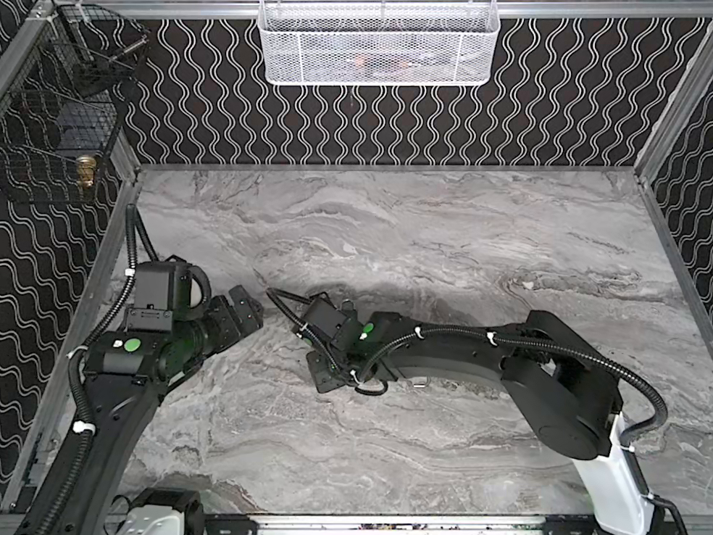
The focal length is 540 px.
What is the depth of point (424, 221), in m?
1.134
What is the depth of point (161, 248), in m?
1.093
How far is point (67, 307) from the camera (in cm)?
101.9
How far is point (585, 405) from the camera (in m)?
0.527
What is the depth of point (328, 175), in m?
1.219
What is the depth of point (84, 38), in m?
0.996
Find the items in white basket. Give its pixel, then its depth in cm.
(356, 60), 97.5 cm
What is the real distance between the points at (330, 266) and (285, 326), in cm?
35.2
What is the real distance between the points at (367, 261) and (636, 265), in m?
0.529
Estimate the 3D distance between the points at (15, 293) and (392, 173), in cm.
75.2
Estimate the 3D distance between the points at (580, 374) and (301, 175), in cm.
79.6
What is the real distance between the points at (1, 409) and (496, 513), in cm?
76.3
